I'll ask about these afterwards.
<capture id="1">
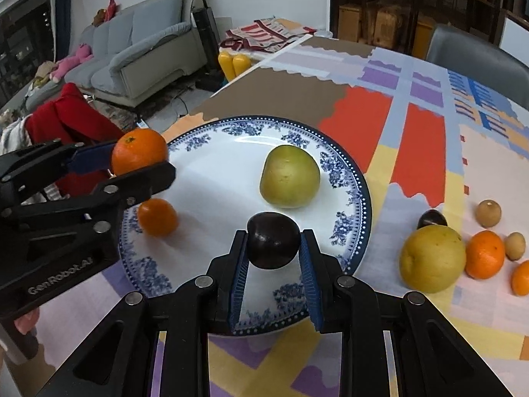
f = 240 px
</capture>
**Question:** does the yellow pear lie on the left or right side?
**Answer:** Right

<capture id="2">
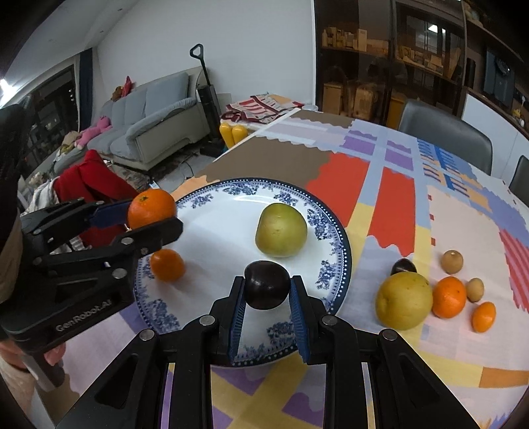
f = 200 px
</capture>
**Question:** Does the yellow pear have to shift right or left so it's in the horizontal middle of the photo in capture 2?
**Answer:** Left

